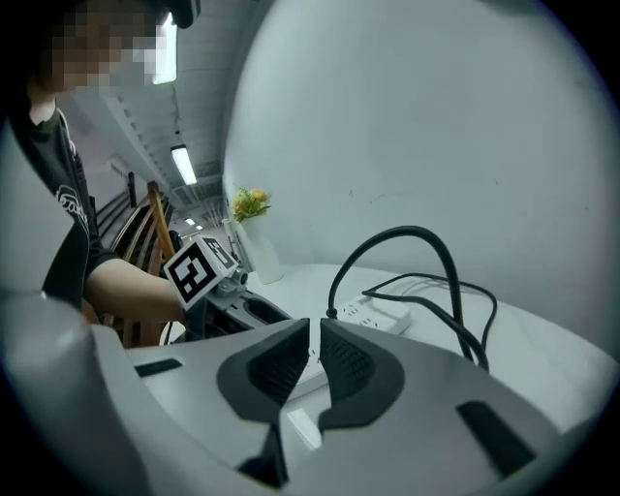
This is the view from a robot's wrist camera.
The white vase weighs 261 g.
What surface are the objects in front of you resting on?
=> A white tabletop
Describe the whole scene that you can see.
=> Your gripper jaws are in the foreground, over a white table holding a white power strip with a black cable and a white vase of yellow and orange flowers. On the left, a person in a dark short-sleeved shirt is beside another device bearing a black-and-white marker cube. A plain pale wall is behind the table, and lights hang from the ceiling.
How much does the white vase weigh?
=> 261 g
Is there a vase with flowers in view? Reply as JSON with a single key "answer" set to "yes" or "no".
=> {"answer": "yes"}
2000 mm — is the point at [267, 161] closer than that to the camera? Answer yes or no.
=> yes
Please tell me whether the strip at [373, 315] or the point at [221, 184] is farther from the camera.
=> the point at [221, 184]
